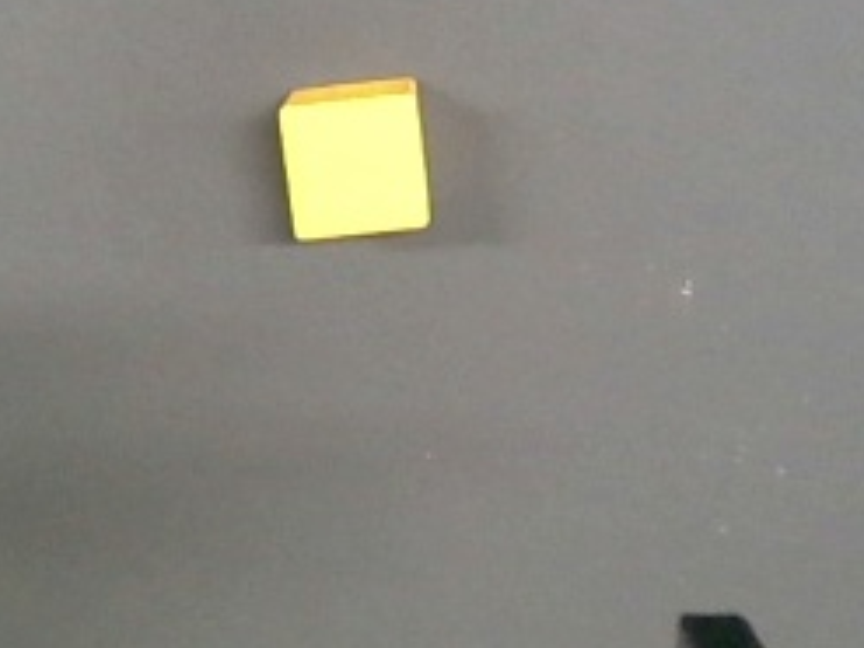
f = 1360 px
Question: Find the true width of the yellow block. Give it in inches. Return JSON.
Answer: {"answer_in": 2.0}

